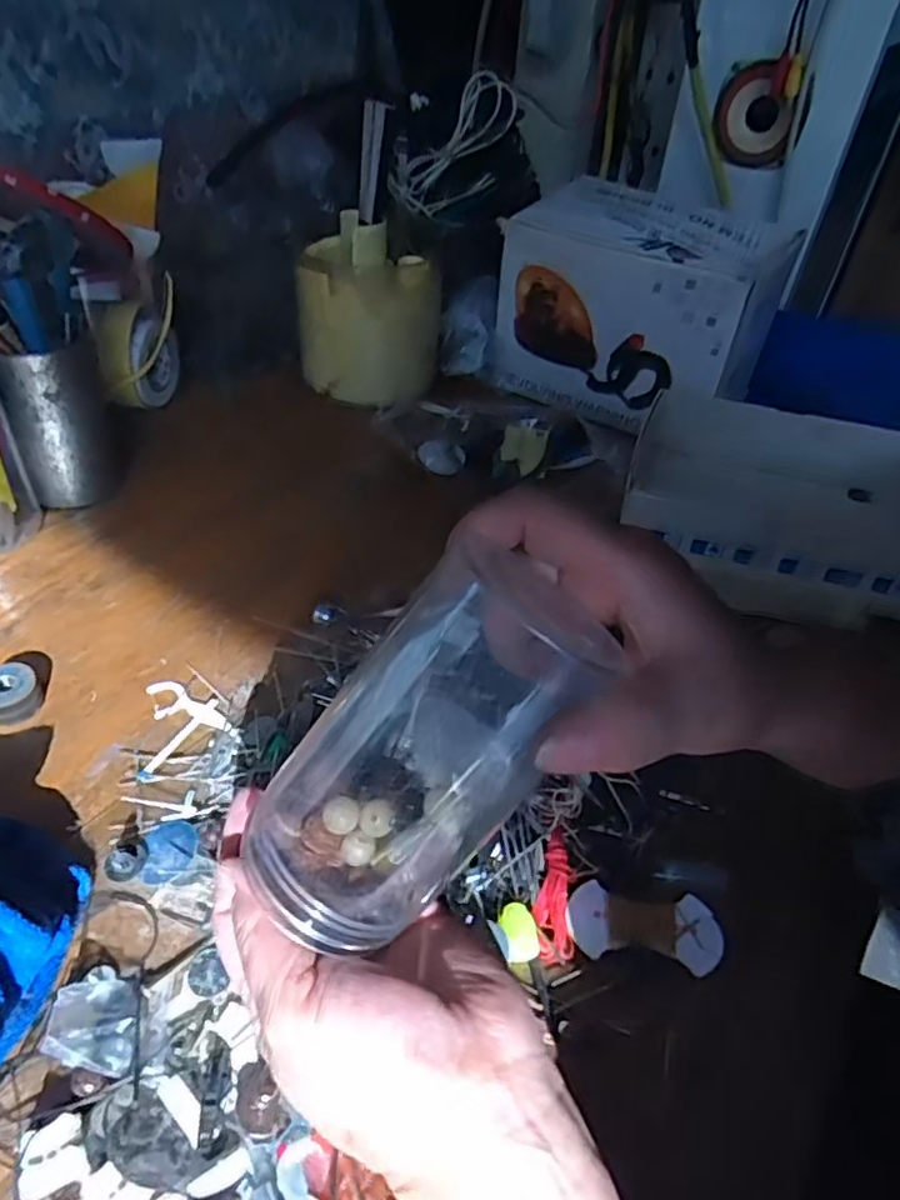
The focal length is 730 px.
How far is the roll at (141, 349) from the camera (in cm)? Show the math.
Edge pixels: (167, 272), (118, 405)
Actual size ≈ 11.1 cm
Size in pixels = sqrt((167 - 118)^2 + (405 - 272)^2) = 142 px
Distance = focal length * actual size / size in pixels = 730 * 11.1 / 142 = 57.1 cm
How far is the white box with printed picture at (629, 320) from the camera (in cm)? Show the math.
Edge pixels: (500, 266), (767, 334)
Actual size ≈ 23.7 cm
Size in pixels = sqrt((767 - 500)^2 + (334 - 266)^2) = 276 px
Distance = focal length * actual size / size in pixels = 730 * 23.7 / 276 = 62.7 cm
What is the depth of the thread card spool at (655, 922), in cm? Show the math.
Edge pixels: (566, 914), (725, 941)
Actual size ≈ 7.0 cm
Size in pixels = sqrt((725 - 566)^2 + (941 - 914)^2) = 161 px
Distance = focal length * actual size / size in pixels = 730 * 7.0 / 161 = 31.7 cm
